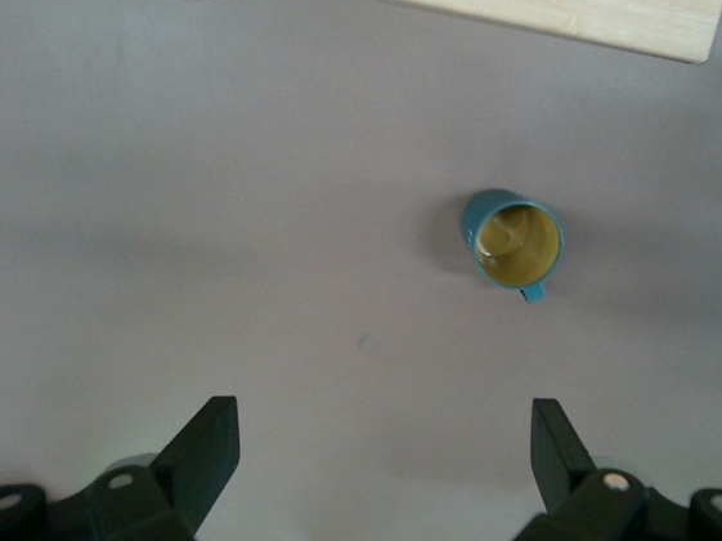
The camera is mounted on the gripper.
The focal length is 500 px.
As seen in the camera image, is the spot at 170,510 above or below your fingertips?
Below
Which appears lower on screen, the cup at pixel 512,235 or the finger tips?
The finger tips
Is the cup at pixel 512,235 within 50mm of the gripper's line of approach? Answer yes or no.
No
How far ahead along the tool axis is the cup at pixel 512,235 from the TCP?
14.7in
